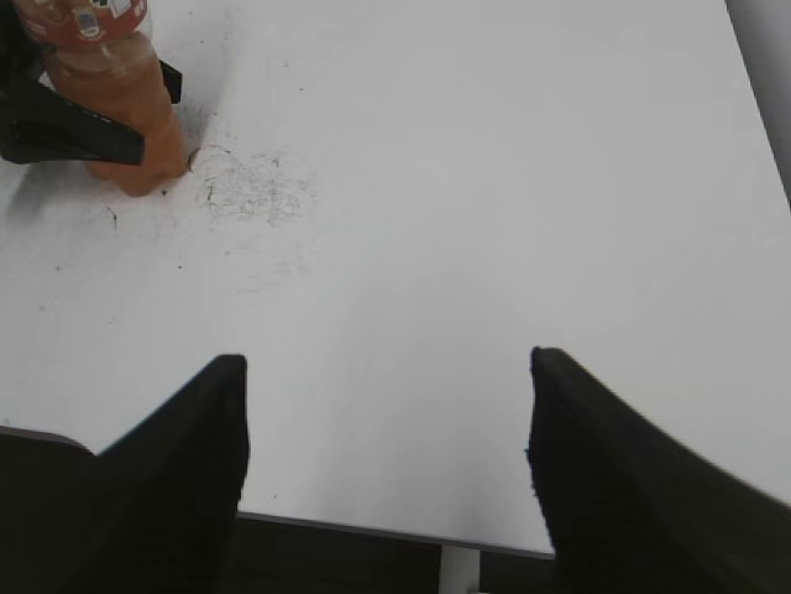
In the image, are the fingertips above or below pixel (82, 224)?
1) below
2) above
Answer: 1
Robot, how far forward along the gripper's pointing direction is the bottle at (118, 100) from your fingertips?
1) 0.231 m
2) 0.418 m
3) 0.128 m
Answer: 1
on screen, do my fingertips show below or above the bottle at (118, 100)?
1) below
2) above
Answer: 1
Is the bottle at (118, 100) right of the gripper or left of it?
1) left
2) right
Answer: 1
